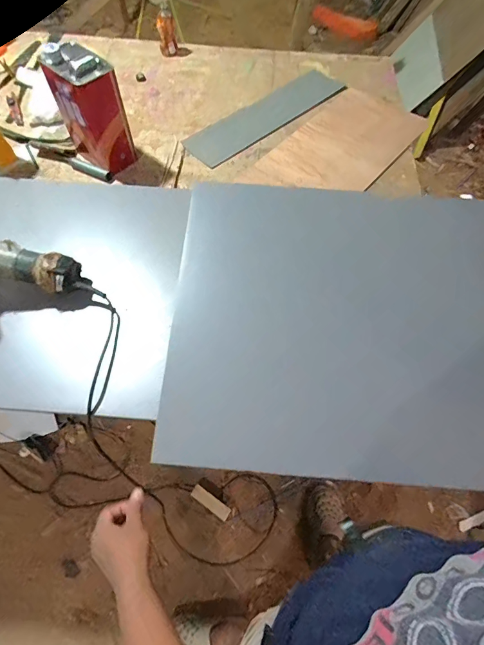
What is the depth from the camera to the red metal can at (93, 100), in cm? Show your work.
Edges: (60, 41), (116, 175)
True size parallel to the image plane: about 37.0 cm
Apparent size = sqrt((116 - 60)^2 + (175 - 41)^2) = 145 px
Focal length: about 370 px
Distance from the camera = focal length * true size / apparent size = 370 * 37.0 / 145 = 94.4 cm
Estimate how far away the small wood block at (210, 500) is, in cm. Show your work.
Edges: (192, 489), (229, 517)
True size parallel to the image plane: about 17.0 cm
Apparent size = sqrt((229 - 192)^2 + (517 - 489)^2) = 46 px
Distance from the camera = focal length * true size / apparent size = 370 * 17.0 / 46 = 136.7 cm
